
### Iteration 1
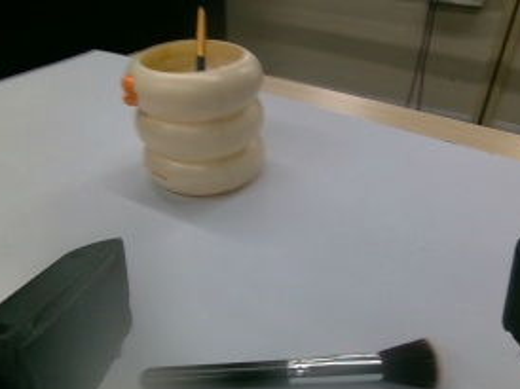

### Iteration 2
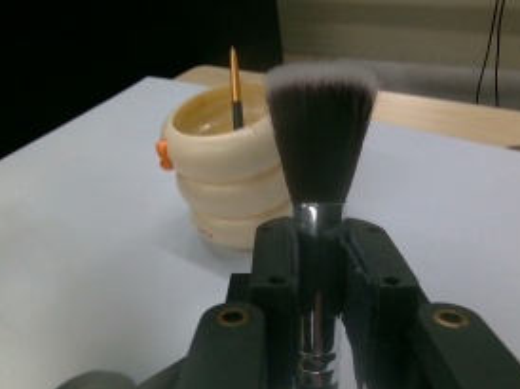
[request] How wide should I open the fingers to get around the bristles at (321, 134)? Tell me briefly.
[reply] The estimated width of the bristles at (321, 134) is 0.019 m.
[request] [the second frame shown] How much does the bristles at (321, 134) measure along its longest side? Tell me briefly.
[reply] Measured along its longest side, the bristles at (321, 134) is about 0.028 m.
